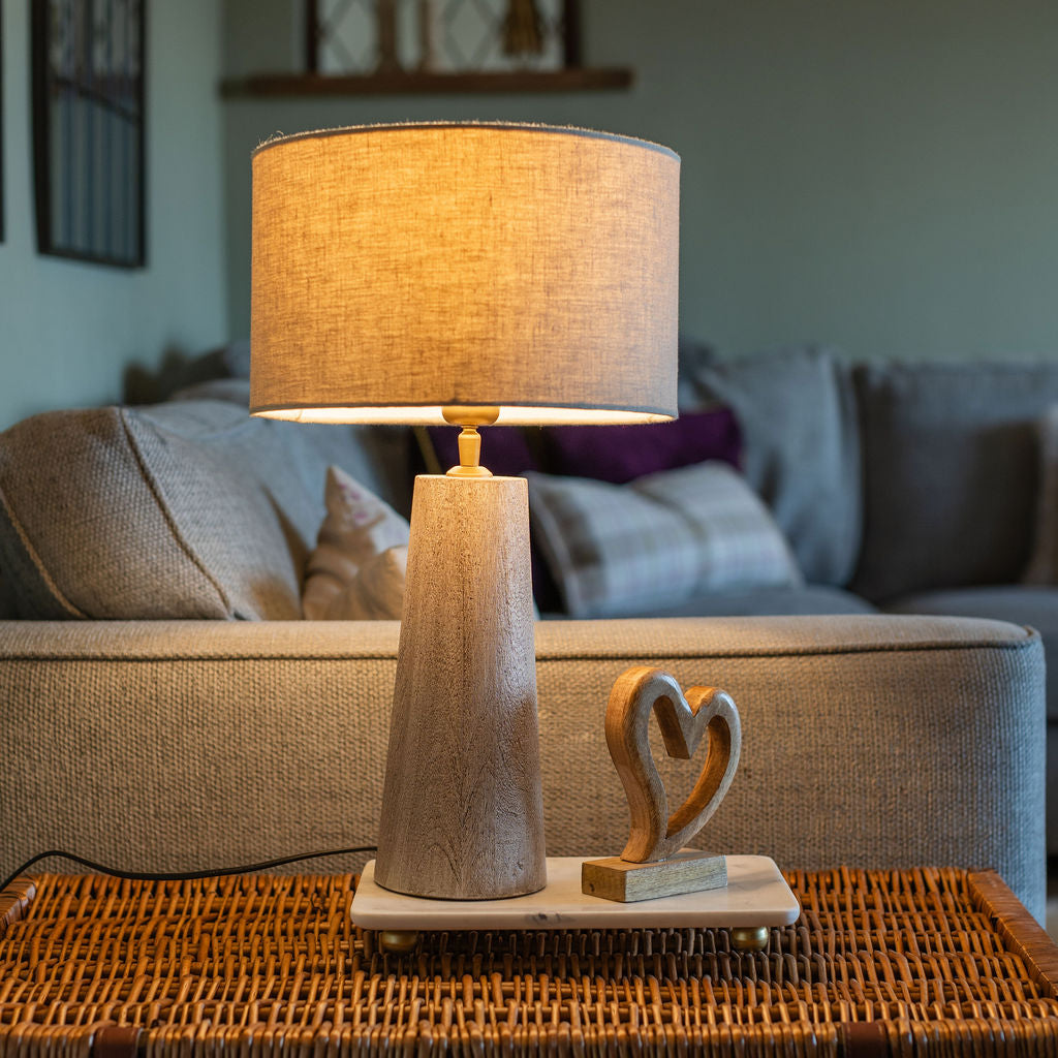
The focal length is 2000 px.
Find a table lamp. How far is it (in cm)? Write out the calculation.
Location: (467, 350)
Opposite edges: (461, 895), (467, 128)
Apparent size = √((467 - 461)² + (895 - 128)²) = 767 px
Physical size ≈ 59.1 cm
Depth = focal length × physical size / apparent size = 2000 × 59.1 / 767 = 154.1 cm
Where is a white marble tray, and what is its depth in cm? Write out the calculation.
Location: (580, 910)
Opposite edges: (354, 910), (796, 897)
Apparent size = √((796 - 354)² + (910 - 897)²) = 442 px
Physical size ≈ 35.0 cm
Depth = focal length × physical size / apparent size = 2000 × 35.0 / 442 = 158.4 cm
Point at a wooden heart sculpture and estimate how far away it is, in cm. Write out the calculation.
Location: (680, 746)
Opposite edges: (665, 858), (670, 676)
Apparent size = √((670 - 665)² + (858 - 676)²) = 182 px
Physical size ≈ 14.7 cm
Depth = focal length × physical size / apparent size = 2000 × 14.7 / 182 = 161.5 cm
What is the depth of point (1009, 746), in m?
1.819
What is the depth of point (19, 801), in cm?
177.8
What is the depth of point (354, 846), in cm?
179.5
